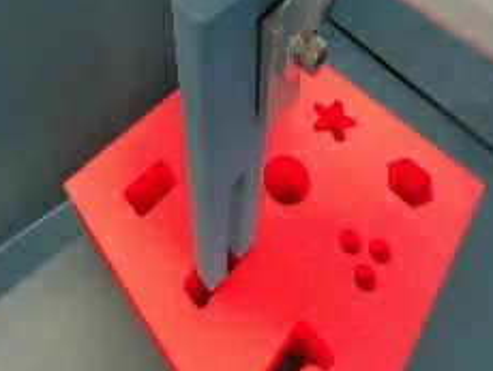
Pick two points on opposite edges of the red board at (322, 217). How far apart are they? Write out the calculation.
True size ≈ 23.2 cm
Edge pixels: (163, 350), (420, 137)
Apparent size = √((420 - 163)² + (350 - 137)²) = 334 px
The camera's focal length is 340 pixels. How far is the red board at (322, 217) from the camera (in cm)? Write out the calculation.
Distance from the camera = focal length × true size / apparent size = 340 × 23.2 / 334 = 23.6 cm
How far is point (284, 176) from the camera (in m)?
0.28
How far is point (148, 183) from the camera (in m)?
0.26
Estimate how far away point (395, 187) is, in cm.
28.2
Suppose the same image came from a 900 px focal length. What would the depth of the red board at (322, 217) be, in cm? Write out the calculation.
Distance from the camera = focal length × true size / apparent size = 900 × 23.2 / 334 = 62.5 cm
